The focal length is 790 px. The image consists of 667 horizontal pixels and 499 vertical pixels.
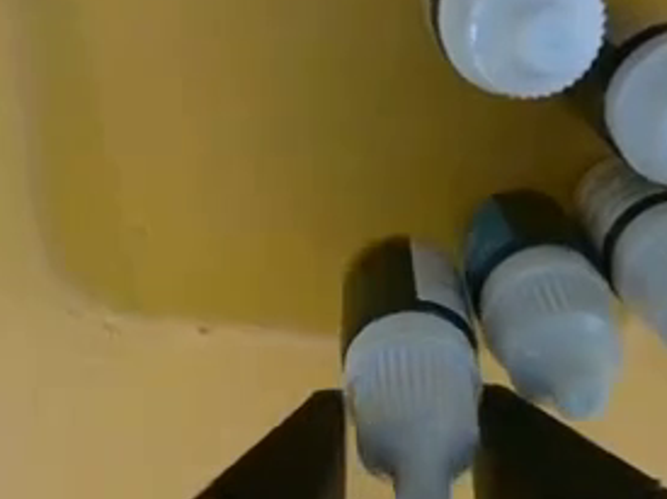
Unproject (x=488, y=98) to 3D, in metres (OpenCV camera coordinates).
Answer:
(0.025, -0.024, 0.127)

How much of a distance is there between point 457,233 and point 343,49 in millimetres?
36

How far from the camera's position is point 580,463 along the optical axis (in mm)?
79

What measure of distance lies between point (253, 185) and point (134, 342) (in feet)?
0.133

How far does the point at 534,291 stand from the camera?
10.2 cm

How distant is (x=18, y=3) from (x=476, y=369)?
0.094 m

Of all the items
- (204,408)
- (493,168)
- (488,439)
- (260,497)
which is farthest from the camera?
(204,408)

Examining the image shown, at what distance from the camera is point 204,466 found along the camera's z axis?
16.1 centimetres

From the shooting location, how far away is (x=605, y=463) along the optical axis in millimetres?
79

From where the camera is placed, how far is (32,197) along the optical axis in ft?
0.466

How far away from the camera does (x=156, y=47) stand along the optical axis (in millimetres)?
130

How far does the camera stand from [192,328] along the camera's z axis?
0.489 feet

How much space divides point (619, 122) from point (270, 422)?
91 mm

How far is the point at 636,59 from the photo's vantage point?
9.5 cm

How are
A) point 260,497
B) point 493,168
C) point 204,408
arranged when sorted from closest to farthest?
point 260,497 < point 493,168 < point 204,408

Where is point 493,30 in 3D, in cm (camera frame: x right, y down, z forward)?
(1.7, -2.3, 8.4)

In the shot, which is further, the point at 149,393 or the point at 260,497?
the point at 149,393

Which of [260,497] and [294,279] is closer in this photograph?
[260,497]

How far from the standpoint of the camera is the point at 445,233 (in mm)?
136

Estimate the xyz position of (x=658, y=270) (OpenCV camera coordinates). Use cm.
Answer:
(4.0, 0.3, 9.6)

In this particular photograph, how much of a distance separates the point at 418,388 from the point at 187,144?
0.210 feet

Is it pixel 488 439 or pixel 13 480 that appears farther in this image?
pixel 13 480

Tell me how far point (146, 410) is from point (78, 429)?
0.053ft
